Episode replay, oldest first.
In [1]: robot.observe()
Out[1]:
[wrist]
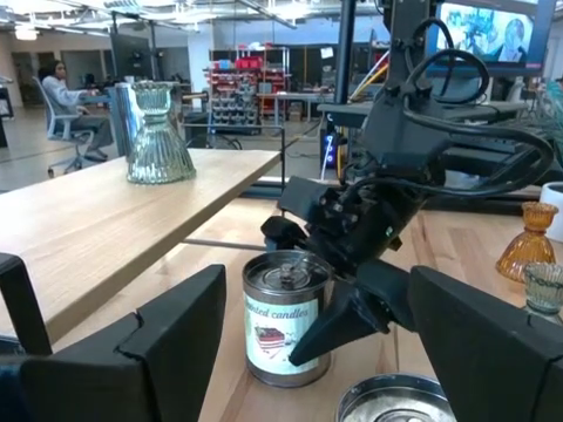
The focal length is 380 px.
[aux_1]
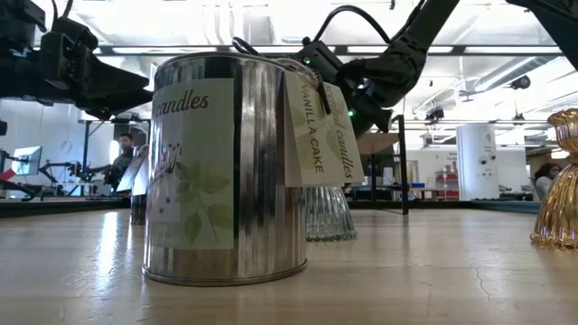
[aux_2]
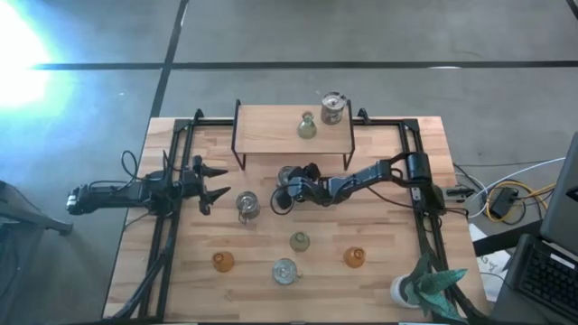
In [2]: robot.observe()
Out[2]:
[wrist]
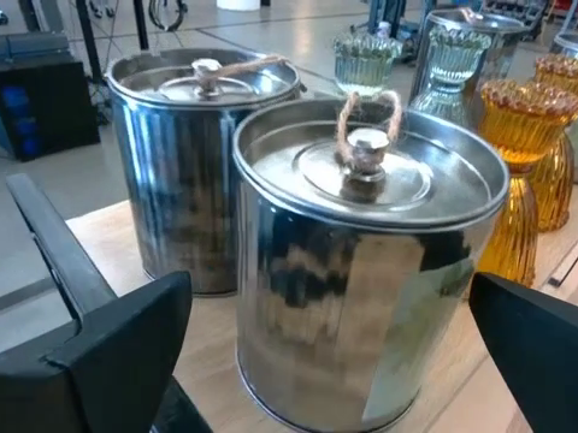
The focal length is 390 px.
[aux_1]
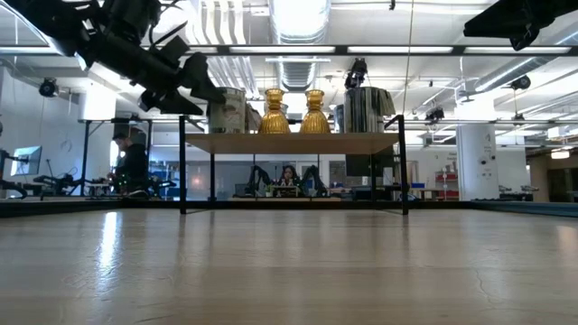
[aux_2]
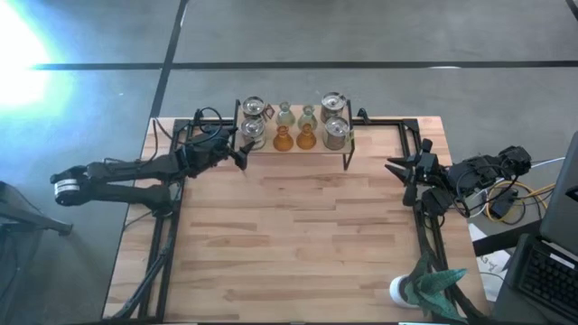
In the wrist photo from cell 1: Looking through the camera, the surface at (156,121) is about 0.384 m away.
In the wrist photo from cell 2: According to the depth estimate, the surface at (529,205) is 0.178 m from the camera.
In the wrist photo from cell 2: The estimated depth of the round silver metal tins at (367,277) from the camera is 0.098 m.
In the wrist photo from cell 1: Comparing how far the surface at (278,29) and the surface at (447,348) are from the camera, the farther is the surface at (278,29).
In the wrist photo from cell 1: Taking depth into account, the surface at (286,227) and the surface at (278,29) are 4.034 m apart.
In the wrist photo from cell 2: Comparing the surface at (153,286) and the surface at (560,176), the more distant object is the surface at (560,176).
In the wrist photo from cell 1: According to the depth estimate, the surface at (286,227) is 0.337 m from the camera.
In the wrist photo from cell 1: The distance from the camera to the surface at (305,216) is 0.320 m.
